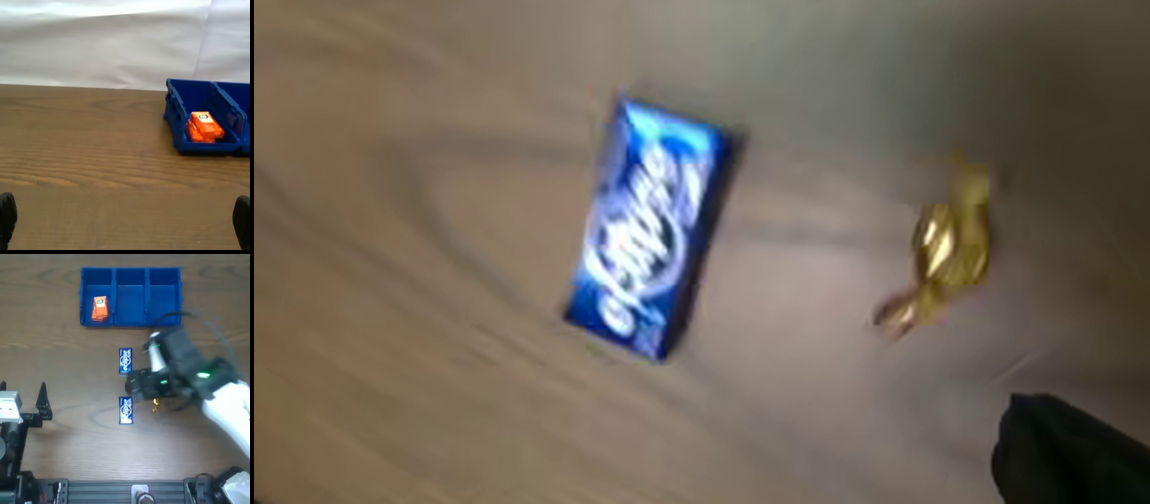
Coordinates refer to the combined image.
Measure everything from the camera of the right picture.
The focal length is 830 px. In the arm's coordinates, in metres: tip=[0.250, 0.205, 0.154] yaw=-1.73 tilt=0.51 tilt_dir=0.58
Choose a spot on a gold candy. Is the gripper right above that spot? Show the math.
Gold candy: at (948, 247)
Where the gripper would land: (821, 182)
Error right in the image ≈ 0.038 m
Error up in the image ≈ -0.013 m
Image right, in the arm's axes = (cos(yaw), sin(yaw)) = (cos(-1.73), sin(-1.73)) = (-0.159, -0.987)
Image up, in the arm's axes = (-sin(yaw), cos(yaw)) = (0.987, -0.159)
Move = error right × image right + error up × image up = 0.038 × (-0.159, -0.987) + (-0.013) × (0.987, -0.159) = (-0.019, -0.035) m
New position = tip + move = (0.250, 0.205) + (-0.019, -0.035) = (0.231, 0.170) m
Distance to move = √((-0.019)² + (-0.035)²) = 0.040 m
Lined up (within 0.02 m)? 0.040 ≥ 0.02, so no
